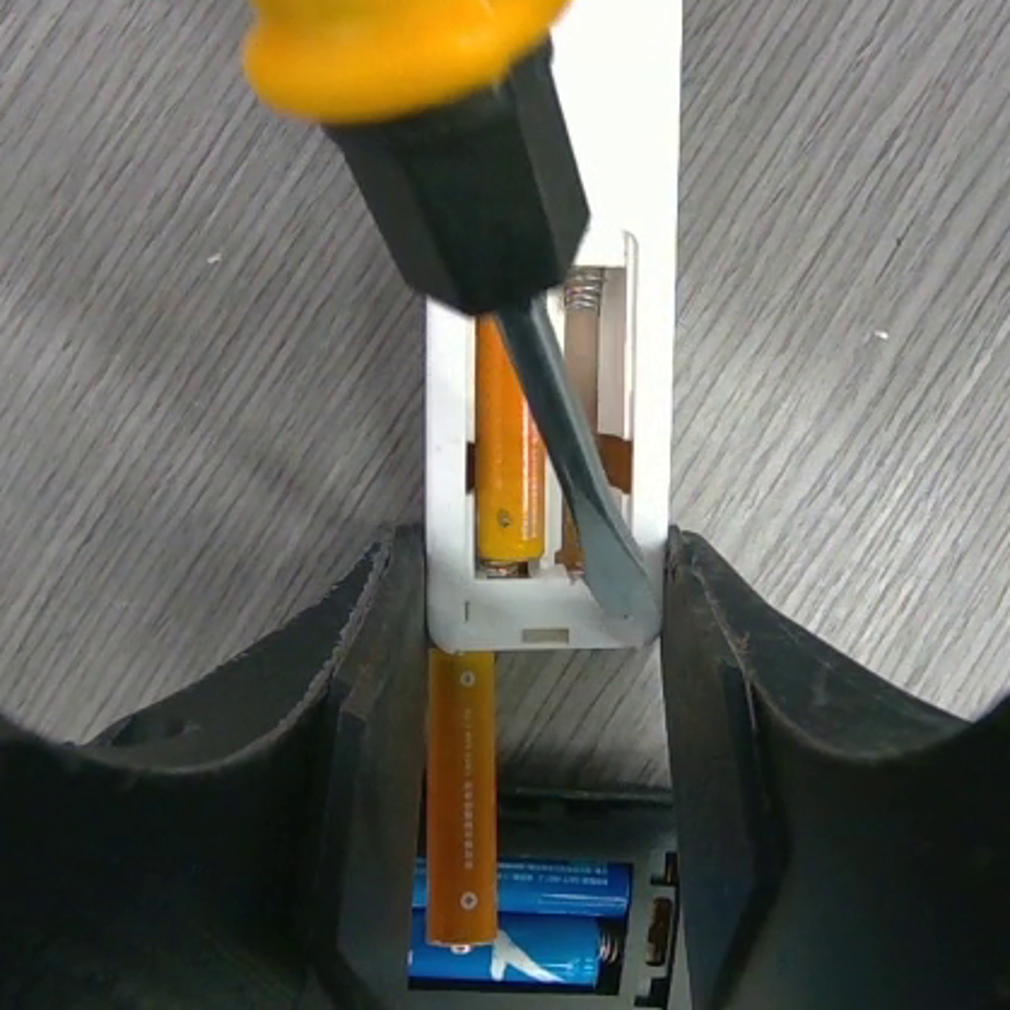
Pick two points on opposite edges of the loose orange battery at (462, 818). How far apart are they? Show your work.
Physical size ≈ 4.4 cm
Opposite edges: (462, 654), (462, 946)
Size in pixels = 946 - 654 = 292 px
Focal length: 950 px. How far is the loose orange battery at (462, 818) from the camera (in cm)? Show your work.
Depth = focal length × physical size / size in pixels = 950 × 4.4 / 292 = 14.3 cm
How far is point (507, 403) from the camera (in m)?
0.134
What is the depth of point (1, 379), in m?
0.143
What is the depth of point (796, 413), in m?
0.163
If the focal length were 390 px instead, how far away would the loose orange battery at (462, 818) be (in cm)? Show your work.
Depth = focal length × physical size / size in pixels = 390 × 4.4 / 292 = 5.9 cm
